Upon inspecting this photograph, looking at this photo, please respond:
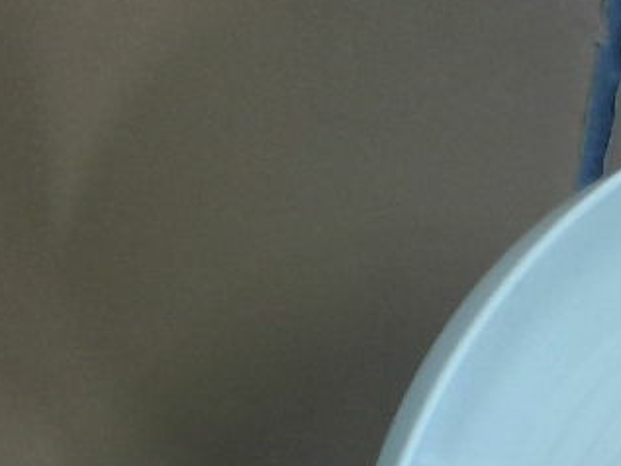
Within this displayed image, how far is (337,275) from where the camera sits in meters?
0.220

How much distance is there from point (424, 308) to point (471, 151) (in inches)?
1.62

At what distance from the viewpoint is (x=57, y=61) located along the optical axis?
18.7cm

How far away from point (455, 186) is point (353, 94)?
3.7cm

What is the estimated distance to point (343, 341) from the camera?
0.224 metres

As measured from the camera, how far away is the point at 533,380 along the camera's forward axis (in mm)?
183

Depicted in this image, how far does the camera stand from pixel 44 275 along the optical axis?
19.3cm

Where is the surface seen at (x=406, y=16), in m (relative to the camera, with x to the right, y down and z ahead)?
(0.023, -0.052, 0.217)

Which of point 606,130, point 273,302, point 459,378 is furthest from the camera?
point 606,130

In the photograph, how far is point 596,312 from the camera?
0.185 m

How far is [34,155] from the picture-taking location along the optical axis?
189 millimetres

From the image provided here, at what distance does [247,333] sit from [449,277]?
54 millimetres

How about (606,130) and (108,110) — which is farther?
(606,130)

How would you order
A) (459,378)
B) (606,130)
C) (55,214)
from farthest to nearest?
1. (606,130)
2. (55,214)
3. (459,378)

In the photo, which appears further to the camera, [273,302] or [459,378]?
[273,302]

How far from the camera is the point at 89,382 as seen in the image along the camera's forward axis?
7.91 inches

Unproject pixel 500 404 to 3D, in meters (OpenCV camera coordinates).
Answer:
(0.037, 0.033, 0.182)

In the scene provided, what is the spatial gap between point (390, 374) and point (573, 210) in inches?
2.93

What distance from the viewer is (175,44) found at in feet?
0.644

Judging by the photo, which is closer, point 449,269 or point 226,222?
point 226,222

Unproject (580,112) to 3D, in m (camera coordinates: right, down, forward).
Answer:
(0.071, -0.032, 0.241)

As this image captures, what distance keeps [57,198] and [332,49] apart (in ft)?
0.233

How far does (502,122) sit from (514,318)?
0.070m
